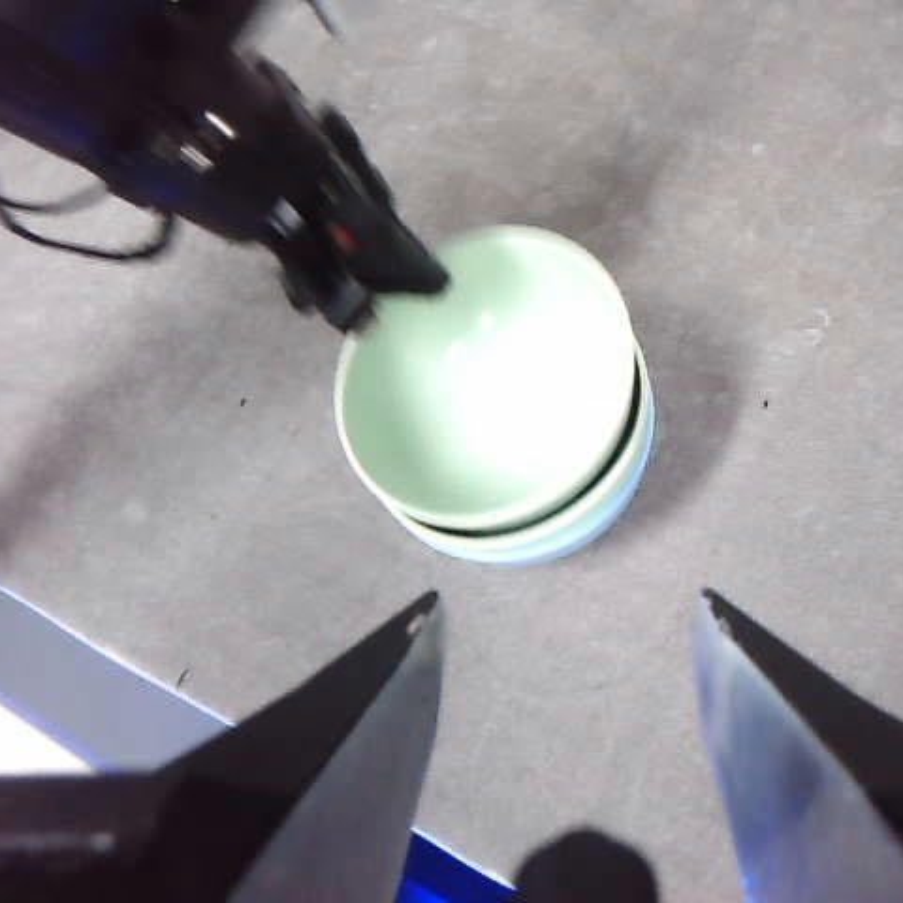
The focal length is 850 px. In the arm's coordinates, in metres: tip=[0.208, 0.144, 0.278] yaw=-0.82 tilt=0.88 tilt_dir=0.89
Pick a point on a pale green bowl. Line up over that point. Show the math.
Pale green bowl: pixel (484, 396)
Where the gripper would land: (671, 801)
Error right in the picture ≈ -0.071 m
Error up in the picture ≈ 0.164 m
Picture right, in the arm's axes = (cos(yaw), sin(yaw)) = (cos(-0.82), sin(-0.82)) = (0.682, -0.731)
Picture up, in the arm's axes = (-sin(yaw), cos(yaw)) = (0.731, 0.682)
Move = error right * picture right + error up * picture up = -0.071 * (0.682, -0.731) + 0.164 * (0.731, 0.682) = (0.071, 0.164) m
Goal = tip + move = (0.208, 0.144) + (0.071, 0.164) = (0.279, 0.308) m
Length of the move = sqrt(0.071^2 + 0.164^2) = 0.179 m
Lined up before the move (within 0.02 m)? 0.179 >= 0.02, so no
